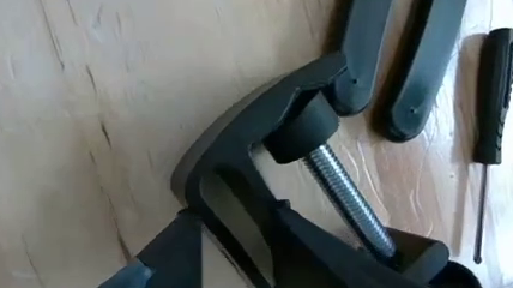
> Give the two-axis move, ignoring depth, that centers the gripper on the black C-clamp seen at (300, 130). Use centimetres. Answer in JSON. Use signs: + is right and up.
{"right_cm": 1.5, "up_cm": 2.7}
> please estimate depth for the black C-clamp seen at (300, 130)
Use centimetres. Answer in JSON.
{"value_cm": 10.1}
